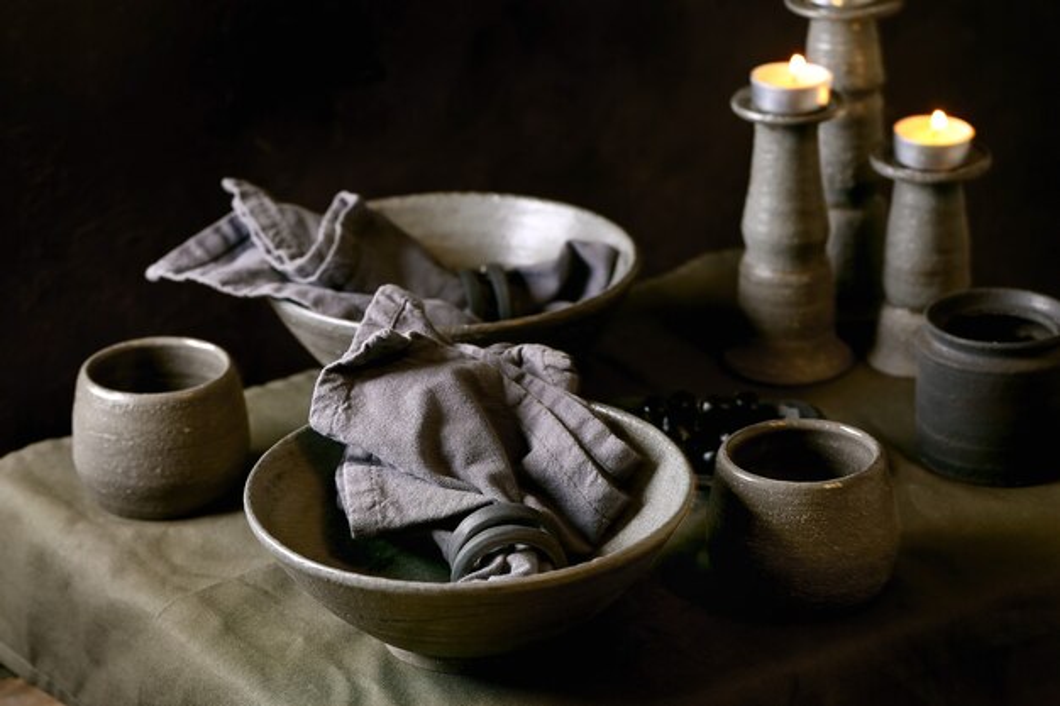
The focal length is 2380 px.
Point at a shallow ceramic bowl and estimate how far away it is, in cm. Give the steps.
Pixel: (420, 576)
Opposite edges: (258, 539), (654, 556)
Size in the image = sqrt((654 - 258)^2 + (556 - 539)^2) = 396 px
Actual size: about 15.5 cm
Distance from the camera = focal length * actual size / size in the image = 2380 * 15.5 / 396 = 93.2 cm
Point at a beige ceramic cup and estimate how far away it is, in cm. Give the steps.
Pixel: (803, 515)
Opposite edges: (727, 441), (877, 591)
Size in the image = sqrt((877 - 727)^2 + (591 - 441)^2) = 212 px
Actual size: about 8.7 cm
Distance from the camera = focal length * actual size / size in the image = 2380 * 8.7 / 212 = 97.7 cm
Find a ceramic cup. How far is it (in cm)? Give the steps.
Pixel: (989, 386)
Opposite edges: (989, 485), (991, 288)
Size in the image = sqrt((991 - 989)^2 + (485 - 288)^2) = 197 px
Actual size: about 8.9 cm
Distance from the camera = focal length * actual size / size in the image = 2380 * 8.9 / 197 = 107.5 cm
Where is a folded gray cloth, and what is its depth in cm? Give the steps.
Pixel: (359, 261)
Opposite edges: (153, 264), (607, 285)
Size in the image = sqrt((607 - 153)^2 + (285 - 264)^2) = 454 px
Actual size: about 22.2 cm
Distance from the camera = focal length * actual size / size in the image = 2380 * 22.2 / 454 = 116.4 cm
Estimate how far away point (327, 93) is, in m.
1.306
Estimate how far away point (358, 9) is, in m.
1.297
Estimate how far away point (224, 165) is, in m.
1.281
